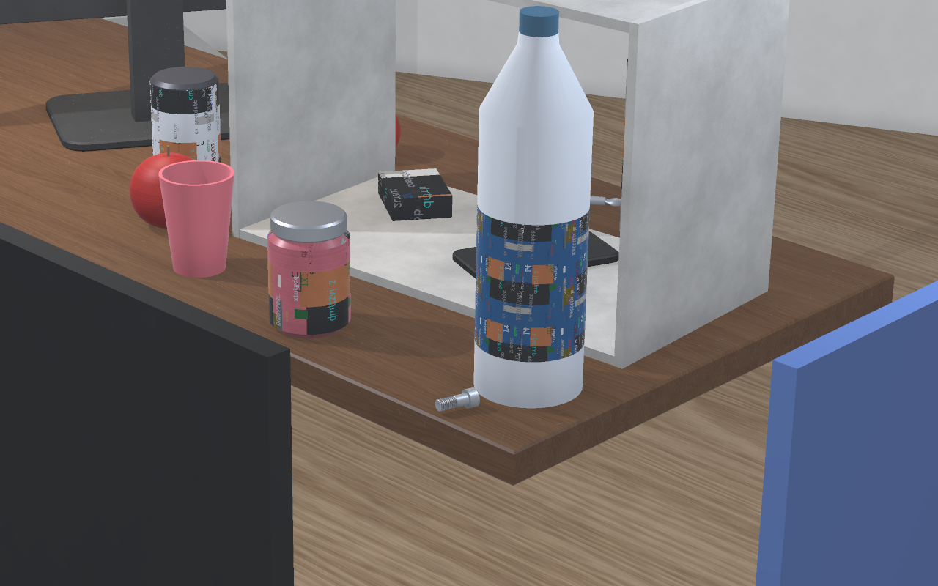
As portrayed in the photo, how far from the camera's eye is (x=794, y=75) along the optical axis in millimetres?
4514

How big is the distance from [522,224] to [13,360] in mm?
397

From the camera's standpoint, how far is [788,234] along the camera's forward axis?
394.4 centimetres

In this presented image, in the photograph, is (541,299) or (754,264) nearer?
(541,299)

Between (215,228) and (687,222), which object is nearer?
(687,222)

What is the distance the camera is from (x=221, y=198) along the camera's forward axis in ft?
6.48

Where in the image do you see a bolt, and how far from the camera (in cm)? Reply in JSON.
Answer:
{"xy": [459, 400], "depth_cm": 175.3}

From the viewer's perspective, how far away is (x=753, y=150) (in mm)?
1912

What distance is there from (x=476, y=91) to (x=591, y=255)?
2.68m

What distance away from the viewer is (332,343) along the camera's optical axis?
1874 mm

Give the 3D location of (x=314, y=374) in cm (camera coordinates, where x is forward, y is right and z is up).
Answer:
(183.9, -12.8, -6.7)

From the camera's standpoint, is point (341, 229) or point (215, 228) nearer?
point (341, 229)

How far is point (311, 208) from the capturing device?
6.172ft

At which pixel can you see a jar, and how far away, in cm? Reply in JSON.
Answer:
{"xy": [308, 269], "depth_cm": 185.2}

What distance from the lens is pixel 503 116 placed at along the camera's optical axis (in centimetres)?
168.4

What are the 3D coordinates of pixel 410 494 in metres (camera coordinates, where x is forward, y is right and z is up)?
(3.017, -0.080, -0.273)

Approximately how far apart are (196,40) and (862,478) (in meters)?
2.00

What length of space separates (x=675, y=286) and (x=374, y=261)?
302 millimetres

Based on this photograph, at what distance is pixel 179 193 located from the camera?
1964 mm
